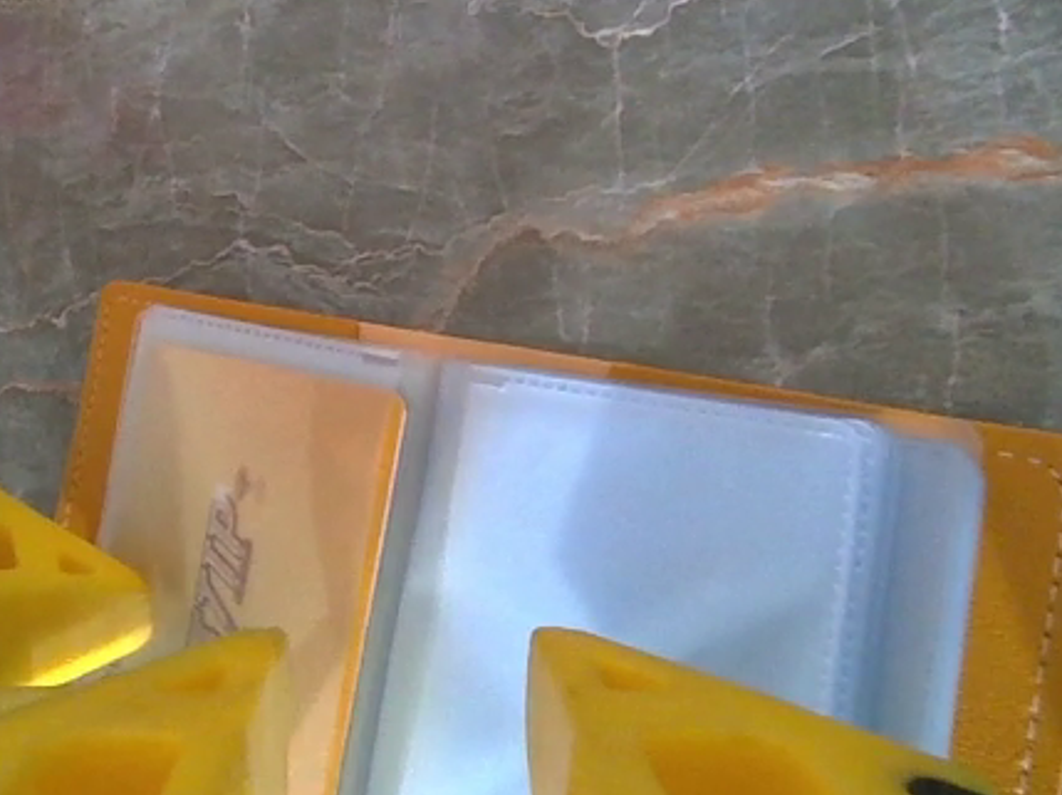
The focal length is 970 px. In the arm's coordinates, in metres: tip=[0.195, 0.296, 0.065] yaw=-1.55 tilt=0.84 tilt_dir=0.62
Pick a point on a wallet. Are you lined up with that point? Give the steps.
Wallet: at (389, 494)
Where the gripper would land if it went straight down: (583, 630)
Offset right in the picture ≈ -0.030 m
Offset up in the picture ≈ 0.019 m
Picture right, in the arm's axes = (cos(yaw), sin(yaw)) = (cos(-1.55), sin(-1.55)) = (0.021, -1.000)
Picture up, in the arm's axes = (-sin(yaw), cos(yaw)) = (1.000, 0.021)
Move = offset right × picture right + offset up × picture up = -0.030 × (0.021, -1.000) + 0.019 × (1.000, 0.021) = (0.018, 0.030) m
Target = tip + move = (0.195, 0.296) + (0.018, 0.030) = (0.213, 0.326) m
Distance to move = √(0.018² + 0.030²) = 0.035 m
Lined up (within 0.02 m)? 0.035 ≥ 0.02, so no
